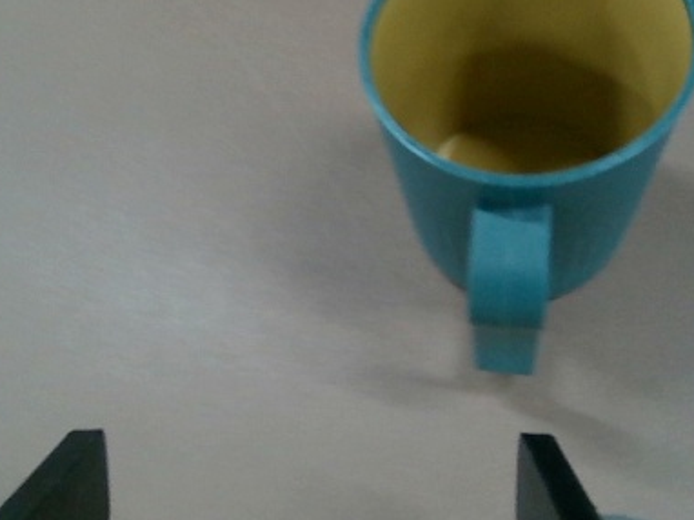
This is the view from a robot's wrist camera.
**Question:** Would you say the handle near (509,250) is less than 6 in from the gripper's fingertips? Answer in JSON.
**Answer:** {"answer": true}

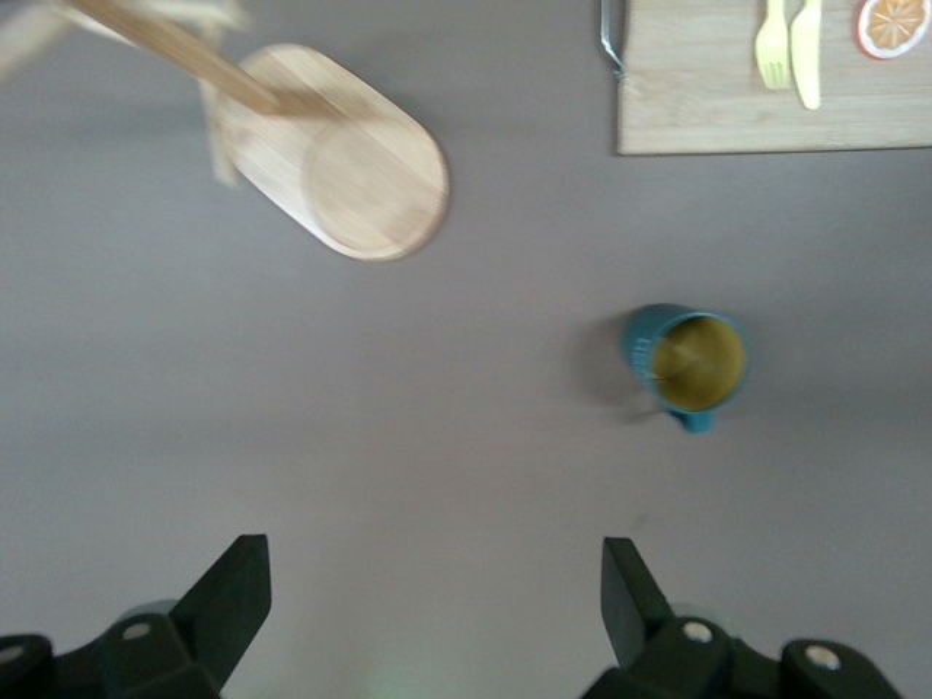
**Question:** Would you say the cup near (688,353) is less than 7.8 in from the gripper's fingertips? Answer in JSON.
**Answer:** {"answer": false}

